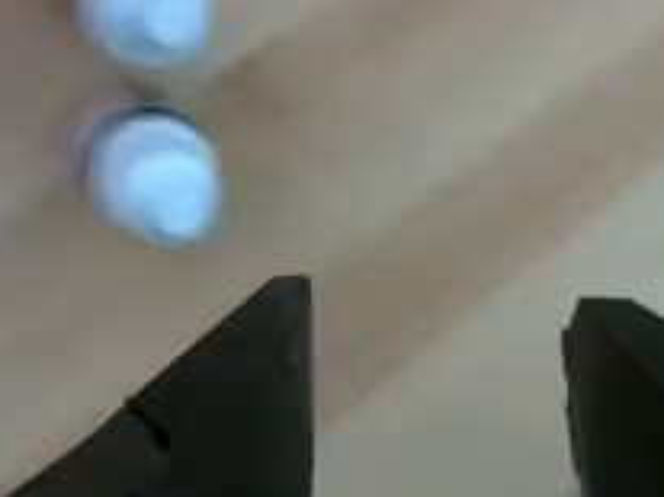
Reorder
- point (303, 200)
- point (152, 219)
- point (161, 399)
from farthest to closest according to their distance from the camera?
point (303, 200) > point (152, 219) > point (161, 399)

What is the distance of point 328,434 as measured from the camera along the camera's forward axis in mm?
228

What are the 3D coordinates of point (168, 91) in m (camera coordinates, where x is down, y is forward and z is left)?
(-0.029, 0.189, 0.030)

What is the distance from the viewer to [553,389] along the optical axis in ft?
0.810

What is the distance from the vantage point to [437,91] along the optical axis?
0.211m

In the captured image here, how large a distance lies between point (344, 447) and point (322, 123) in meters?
0.073

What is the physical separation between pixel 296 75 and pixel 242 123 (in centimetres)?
1.4

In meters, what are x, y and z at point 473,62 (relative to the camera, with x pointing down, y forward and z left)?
(-0.038, 0.211, -0.029)

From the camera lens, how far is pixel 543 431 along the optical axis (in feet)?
0.822

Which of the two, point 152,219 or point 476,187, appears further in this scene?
point 476,187

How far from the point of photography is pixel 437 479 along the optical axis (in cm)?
24.4

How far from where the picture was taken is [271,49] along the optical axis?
194 mm

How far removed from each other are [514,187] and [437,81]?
3.1 centimetres

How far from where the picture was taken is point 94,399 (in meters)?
0.204

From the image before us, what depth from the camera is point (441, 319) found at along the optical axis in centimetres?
22.9

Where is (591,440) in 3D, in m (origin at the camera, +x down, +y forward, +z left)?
(0.017, 0.094, -0.023)

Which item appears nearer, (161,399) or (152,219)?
(161,399)

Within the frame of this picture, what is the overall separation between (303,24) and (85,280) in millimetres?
63

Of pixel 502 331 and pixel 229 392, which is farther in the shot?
pixel 502 331

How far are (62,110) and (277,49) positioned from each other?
0.041 metres

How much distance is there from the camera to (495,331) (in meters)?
0.236

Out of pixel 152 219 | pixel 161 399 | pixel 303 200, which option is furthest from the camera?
pixel 303 200

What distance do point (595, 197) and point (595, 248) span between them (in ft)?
0.041
